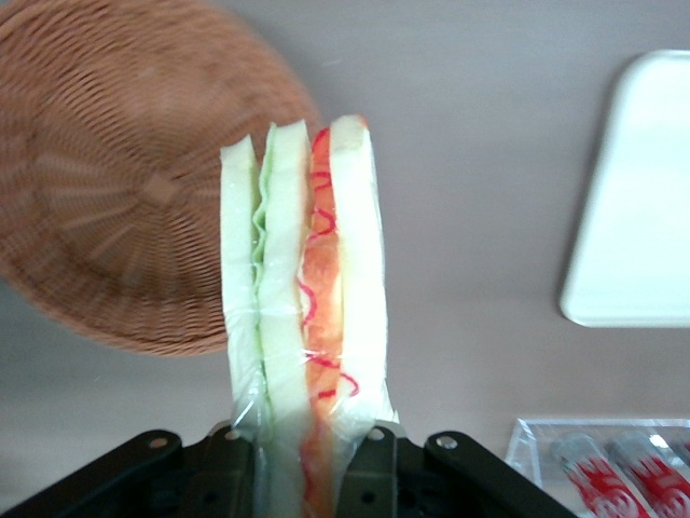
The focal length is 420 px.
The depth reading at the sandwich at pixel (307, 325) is 111 mm.
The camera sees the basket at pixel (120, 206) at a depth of 369 mm.
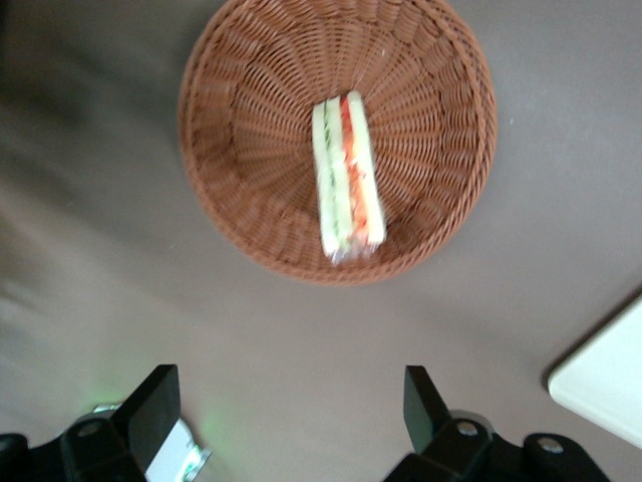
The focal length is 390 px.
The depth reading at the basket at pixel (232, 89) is 388 mm.
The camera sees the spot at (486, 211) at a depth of 424 mm.
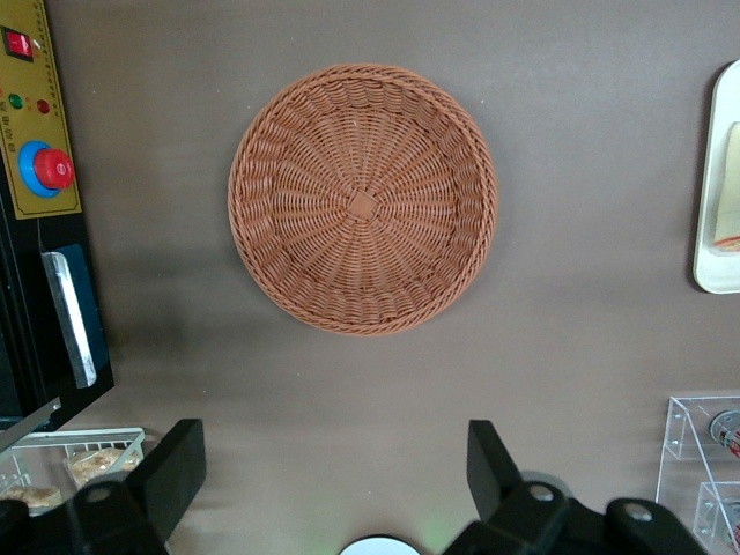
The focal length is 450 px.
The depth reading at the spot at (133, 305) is 585 mm.
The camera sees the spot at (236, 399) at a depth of 618 mm.
